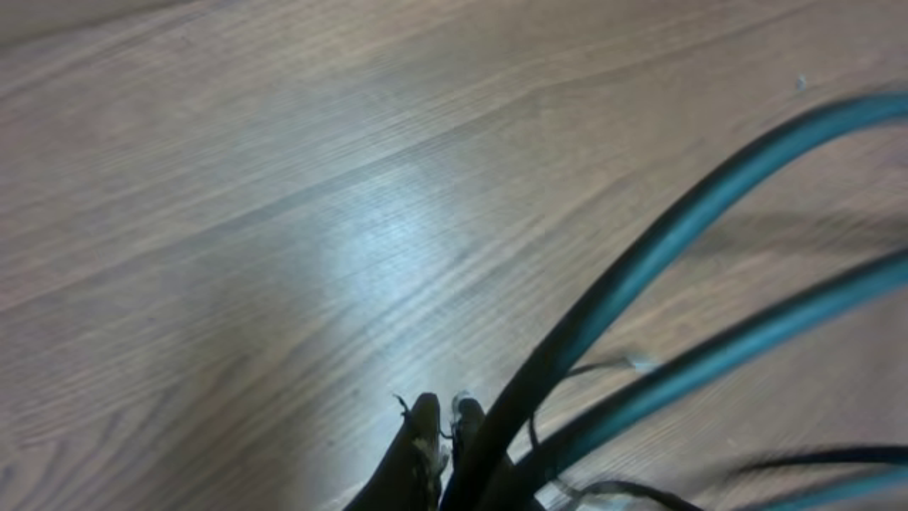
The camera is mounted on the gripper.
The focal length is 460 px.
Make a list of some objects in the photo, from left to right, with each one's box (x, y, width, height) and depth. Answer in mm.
thin black wire: [526, 353, 178, 158], 380 mm
thin black wire: [729, 444, 179, 33], 417 mm

